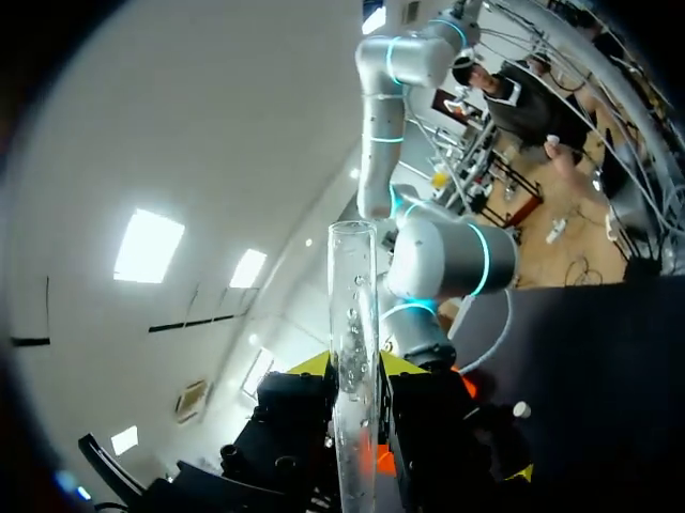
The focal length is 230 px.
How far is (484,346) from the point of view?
0.439 m

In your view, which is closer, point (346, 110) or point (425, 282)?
point (425, 282)

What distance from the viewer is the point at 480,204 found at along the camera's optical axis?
3321 millimetres

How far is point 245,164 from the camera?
74.98 inches

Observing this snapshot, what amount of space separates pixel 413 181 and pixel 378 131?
220.32 inches

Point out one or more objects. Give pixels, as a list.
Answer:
- clear glass test tube (354, 406)

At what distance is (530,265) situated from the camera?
143.7 cm

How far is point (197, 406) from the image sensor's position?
10.145 ft

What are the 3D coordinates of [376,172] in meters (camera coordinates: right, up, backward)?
(0.058, 0.245, -0.547)

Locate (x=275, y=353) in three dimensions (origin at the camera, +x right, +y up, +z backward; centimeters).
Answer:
(-195.0, -213.9, -516.5)

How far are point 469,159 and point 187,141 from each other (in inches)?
109.42

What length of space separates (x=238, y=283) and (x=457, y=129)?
6.415 meters

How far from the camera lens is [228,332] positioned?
132.87 inches

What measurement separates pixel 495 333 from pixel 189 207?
2.177 m

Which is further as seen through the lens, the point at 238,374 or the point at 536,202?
the point at 238,374

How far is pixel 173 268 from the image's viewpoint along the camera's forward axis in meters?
1.666

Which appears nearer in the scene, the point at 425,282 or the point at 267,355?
the point at 425,282

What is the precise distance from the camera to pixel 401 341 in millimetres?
258
